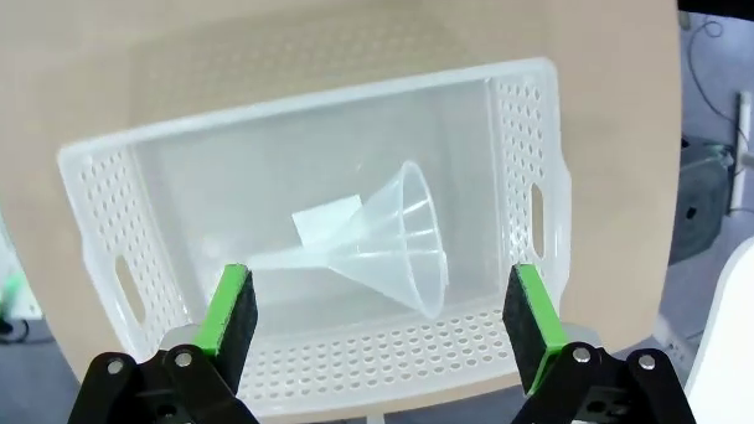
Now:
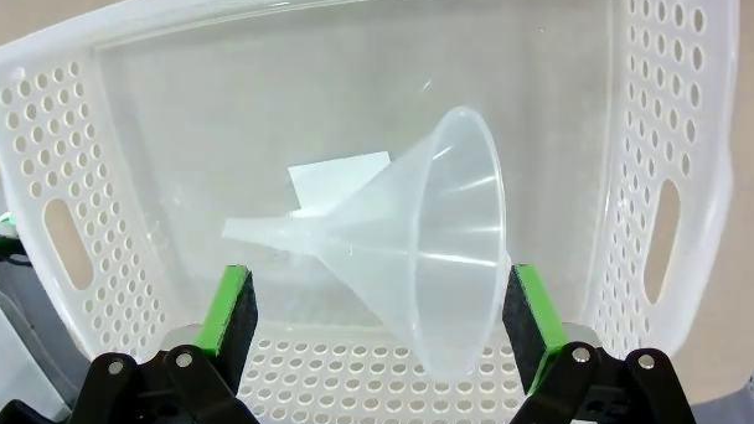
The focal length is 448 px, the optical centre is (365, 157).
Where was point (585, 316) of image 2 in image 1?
[504, 290]
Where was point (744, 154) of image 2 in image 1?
[593, 162]
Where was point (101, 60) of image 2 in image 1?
[136, 150]
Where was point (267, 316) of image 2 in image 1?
[274, 333]
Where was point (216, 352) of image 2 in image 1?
on the gripper
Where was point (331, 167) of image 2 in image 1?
[319, 210]
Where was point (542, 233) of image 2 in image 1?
[462, 235]
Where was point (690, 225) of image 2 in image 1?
[551, 205]
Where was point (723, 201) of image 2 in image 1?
[567, 188]
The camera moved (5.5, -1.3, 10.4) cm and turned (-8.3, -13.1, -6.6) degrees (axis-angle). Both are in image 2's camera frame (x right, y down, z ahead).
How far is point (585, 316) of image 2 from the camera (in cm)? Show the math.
Same point in image 1: (504, 290)
Lens distortion: too large to triangulate
Depth ≈ 22.6 cm
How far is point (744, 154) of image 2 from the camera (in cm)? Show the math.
Same point in image 1: (593, 162)
Lens distortion: too large to triangulate
Depth ≈ 17.5 cm
